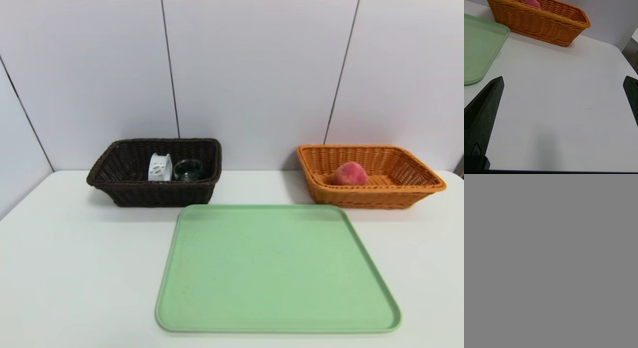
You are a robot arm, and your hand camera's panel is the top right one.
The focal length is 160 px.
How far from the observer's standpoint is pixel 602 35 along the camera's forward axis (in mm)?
620

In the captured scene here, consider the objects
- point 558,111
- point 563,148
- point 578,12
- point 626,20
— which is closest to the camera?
point 563,148

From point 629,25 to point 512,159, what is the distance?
24.55 inches

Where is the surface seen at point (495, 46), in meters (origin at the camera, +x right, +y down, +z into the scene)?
(-0.130, -0.094, 0.363)

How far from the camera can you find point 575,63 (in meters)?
0.419

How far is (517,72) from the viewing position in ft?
1.041

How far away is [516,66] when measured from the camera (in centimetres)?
33.0

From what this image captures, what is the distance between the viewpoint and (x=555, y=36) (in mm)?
451

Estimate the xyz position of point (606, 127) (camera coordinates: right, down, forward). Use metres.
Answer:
(0.096, 0.071, 0.270)

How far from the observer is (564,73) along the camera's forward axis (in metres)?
0.366

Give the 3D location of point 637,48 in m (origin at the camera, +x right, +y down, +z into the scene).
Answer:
(0.532, -0.238, 0.968)

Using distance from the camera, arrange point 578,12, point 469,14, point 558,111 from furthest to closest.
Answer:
point 578,12 > point 469,14 > point 558,111

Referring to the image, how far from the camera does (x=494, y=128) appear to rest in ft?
0.684

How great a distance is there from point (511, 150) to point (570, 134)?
0.091 metres

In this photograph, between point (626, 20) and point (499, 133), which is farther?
point (626, 20)

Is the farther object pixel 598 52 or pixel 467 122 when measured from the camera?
pixel 598 52

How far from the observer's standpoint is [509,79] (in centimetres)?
29.3

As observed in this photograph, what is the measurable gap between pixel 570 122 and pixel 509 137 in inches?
4.00

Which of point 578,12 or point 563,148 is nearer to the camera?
point 563,148

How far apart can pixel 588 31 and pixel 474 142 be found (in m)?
0.618

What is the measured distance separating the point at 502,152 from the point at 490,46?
0.828 ft

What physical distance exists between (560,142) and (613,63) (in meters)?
0.359

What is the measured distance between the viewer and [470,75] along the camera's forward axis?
0.268 metres
